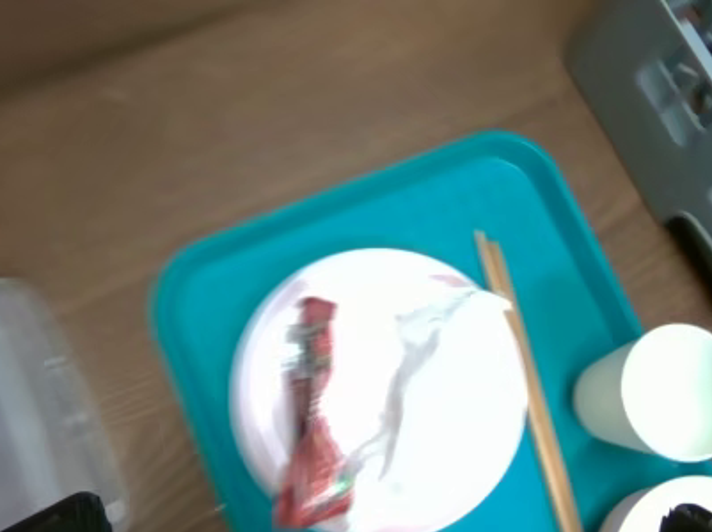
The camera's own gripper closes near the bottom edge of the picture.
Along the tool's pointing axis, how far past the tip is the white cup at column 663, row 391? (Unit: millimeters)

211 mm forward.

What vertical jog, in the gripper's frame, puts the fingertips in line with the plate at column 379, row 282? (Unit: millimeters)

The up/down move of the end effector in its own frame that lines it up with the plate at column 379, row 282 is 78 mm down.

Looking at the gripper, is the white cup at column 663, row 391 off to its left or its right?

Confirmed: right.

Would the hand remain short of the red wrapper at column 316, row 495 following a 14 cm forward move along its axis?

Yes

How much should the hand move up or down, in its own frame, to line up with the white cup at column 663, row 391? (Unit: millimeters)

The up/down offset of the white cup at column 663, row 391 from the tool axis, in the end effector's frame, is 111 mm down.

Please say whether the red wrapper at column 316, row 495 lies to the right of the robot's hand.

No

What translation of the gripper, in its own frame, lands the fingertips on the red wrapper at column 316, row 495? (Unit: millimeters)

Go 41 mm left, 168 mm down and 187 mm forward.

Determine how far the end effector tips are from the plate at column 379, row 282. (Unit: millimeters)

Roughly 306 mm.

